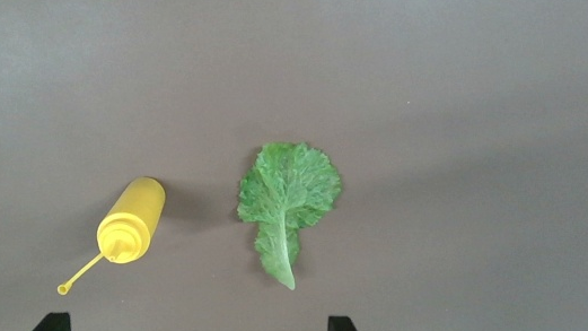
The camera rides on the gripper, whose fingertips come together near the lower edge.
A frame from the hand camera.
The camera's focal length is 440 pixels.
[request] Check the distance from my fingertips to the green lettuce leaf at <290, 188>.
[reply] 35.5 cm
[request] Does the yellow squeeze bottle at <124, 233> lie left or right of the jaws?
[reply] Left
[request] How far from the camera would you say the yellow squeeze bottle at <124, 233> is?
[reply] 37.3 cm
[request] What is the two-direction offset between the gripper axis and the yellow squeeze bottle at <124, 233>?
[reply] Left by 7.9 cm and down by 2.1 cm
